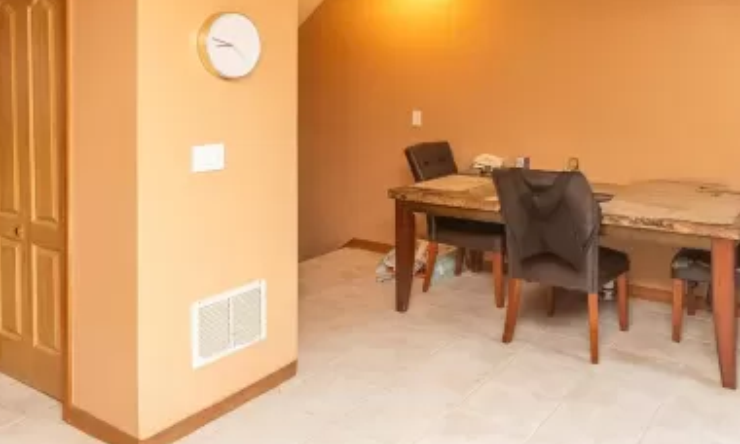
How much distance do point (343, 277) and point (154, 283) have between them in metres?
2.47

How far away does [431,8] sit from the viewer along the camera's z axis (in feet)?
17.0

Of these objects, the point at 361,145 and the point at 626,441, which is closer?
the point at 626,441

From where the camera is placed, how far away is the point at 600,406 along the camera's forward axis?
313 cm

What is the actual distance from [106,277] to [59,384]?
735mm

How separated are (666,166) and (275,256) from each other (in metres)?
2.58

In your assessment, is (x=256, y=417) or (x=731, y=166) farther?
(x=731, y=166)

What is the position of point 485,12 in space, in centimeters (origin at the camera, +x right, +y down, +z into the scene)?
(84, -152, 492)

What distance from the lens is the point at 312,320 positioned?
4.28 meters

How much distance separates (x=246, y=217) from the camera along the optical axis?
312 cm

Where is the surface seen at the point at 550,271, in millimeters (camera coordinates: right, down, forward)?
(920, 242, 3578)

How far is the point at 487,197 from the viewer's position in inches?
155

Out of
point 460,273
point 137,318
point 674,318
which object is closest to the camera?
point 137,318

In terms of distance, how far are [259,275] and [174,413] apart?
0.66 metres

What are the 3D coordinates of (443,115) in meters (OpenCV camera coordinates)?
(0.56, -0.82, 5.27)

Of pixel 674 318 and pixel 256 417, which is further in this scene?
pixel 674 318

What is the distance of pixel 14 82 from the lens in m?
3.21

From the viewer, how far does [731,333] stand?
3199 millimetres

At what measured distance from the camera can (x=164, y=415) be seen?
2.87 meters

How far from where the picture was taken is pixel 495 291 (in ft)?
14.8

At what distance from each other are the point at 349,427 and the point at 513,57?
9.70 feet

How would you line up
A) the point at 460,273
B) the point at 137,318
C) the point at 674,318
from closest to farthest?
1. the point at 137,318
2. the point at 674,318
3. the point at 460,273

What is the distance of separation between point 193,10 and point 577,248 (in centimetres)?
209
